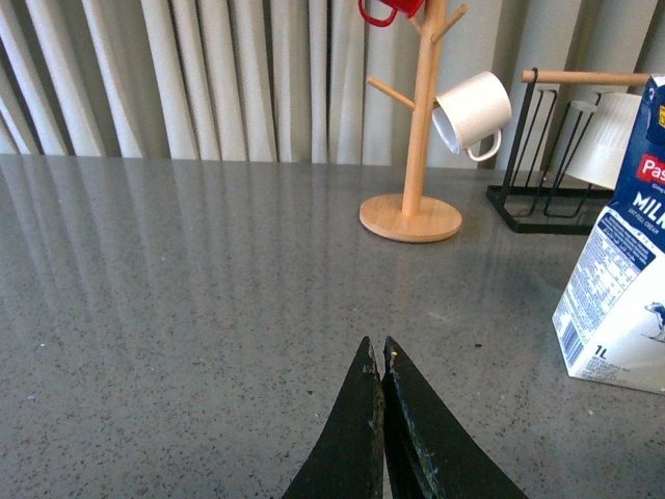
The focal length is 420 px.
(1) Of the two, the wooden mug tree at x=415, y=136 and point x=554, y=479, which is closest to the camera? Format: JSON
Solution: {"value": "point x=554, y=479"}
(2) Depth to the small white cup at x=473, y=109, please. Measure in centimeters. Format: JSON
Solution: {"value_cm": 44.0}
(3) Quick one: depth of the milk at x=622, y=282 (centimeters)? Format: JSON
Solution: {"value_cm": 26.4}
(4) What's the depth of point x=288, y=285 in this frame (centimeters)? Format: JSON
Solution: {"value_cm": 39.8}
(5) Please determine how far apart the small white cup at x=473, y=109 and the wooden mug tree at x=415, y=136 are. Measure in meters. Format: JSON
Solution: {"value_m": 0.067}
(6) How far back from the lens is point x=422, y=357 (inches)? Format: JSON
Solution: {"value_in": 12.5}
